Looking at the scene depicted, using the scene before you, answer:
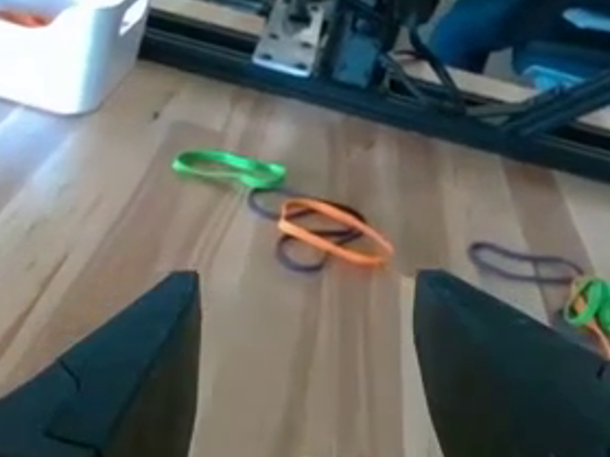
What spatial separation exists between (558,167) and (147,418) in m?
0.572

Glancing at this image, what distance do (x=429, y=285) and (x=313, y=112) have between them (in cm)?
47.6

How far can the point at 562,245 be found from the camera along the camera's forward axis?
1.622 feet

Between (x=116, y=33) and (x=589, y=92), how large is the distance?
36.7 centimetres

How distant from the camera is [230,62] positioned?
1.879 ft

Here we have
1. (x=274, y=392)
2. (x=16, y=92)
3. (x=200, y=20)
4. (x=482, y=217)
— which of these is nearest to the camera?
(x=274, y=392)

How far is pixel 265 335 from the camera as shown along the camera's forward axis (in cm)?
34.8

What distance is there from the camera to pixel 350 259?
0.413 metres

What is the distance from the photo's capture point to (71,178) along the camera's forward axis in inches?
16.16

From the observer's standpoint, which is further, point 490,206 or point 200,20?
point 200,20

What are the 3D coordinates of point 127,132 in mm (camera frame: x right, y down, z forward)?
(-121, -66, 473)

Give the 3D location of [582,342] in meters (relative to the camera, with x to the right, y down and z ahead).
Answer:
(0.153, 0.062, 0.410)

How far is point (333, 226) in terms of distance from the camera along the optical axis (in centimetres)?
44.1

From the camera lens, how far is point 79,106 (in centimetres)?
46.3

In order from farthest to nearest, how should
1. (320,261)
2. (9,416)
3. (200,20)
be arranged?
1. (200,20)
2. (320,261)
3. (9,416)

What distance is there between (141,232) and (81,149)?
9.1 cm

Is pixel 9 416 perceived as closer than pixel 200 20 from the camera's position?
Yes

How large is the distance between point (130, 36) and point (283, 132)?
132mm

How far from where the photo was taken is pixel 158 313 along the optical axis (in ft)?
0.286

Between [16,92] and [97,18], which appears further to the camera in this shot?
[16,92]

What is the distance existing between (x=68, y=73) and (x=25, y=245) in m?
0.144

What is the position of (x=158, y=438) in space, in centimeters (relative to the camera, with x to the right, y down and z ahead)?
(-1.6, 2.2, 7.6)

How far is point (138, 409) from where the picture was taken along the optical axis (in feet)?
0.220
